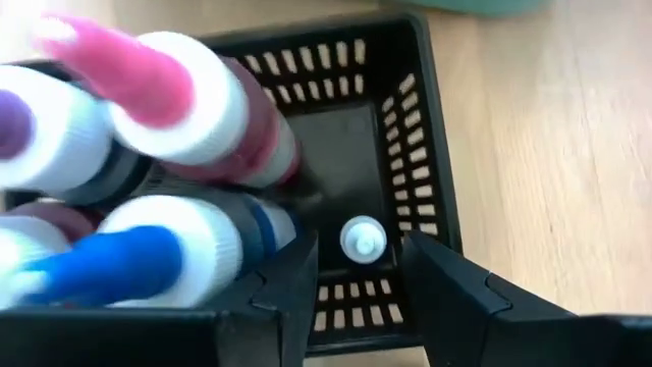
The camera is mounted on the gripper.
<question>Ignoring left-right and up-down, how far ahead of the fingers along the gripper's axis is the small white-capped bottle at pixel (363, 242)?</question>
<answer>around 8 millimetres</answer>
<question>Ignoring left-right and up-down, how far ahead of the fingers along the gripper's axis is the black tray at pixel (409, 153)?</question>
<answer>around 30 millimetres</answer>
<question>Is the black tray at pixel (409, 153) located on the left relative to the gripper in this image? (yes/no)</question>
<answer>no</answer>
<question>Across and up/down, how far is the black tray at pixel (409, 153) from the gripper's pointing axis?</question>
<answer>right: 21 millimetres / up: 23 millimetres</answer>
